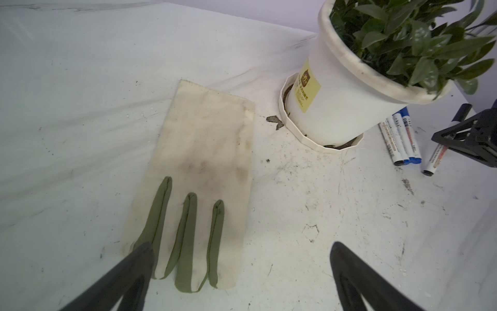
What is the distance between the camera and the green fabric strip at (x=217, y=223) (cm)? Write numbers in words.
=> twenty centimetres
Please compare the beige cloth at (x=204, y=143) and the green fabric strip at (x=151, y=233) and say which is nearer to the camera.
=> the green fabric strip
